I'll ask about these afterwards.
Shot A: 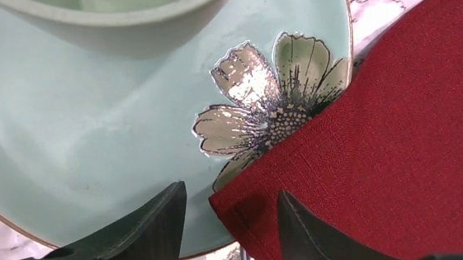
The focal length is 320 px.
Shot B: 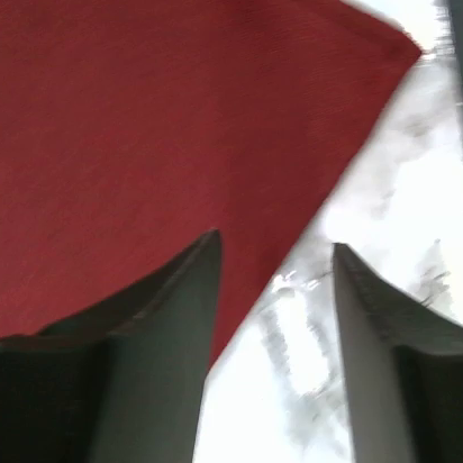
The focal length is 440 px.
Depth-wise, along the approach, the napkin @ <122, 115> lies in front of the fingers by 7.2 cm.
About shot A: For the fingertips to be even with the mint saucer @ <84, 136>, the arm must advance 2.4 cm.
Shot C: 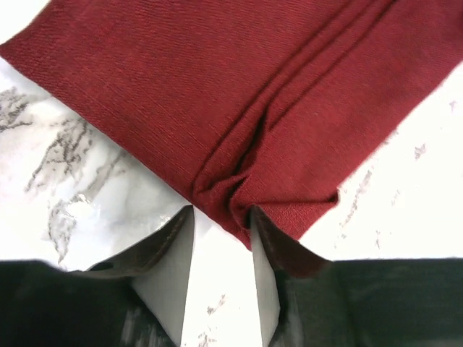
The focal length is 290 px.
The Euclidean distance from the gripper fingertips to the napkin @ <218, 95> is 6.0 cm.
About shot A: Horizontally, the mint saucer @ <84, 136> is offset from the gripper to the left.
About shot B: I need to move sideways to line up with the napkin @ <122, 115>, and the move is 6.9 cm to the left.
